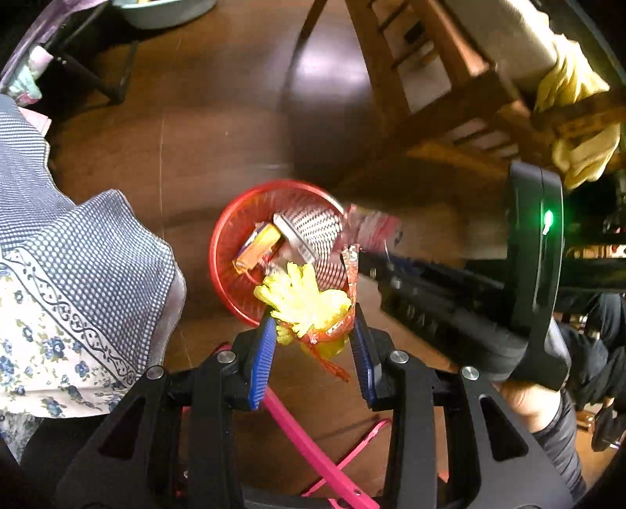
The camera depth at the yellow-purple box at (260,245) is 39.7 centimeters.
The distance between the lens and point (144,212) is 41.1 centimeters.
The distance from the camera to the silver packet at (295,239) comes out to 41.1 centimeters.
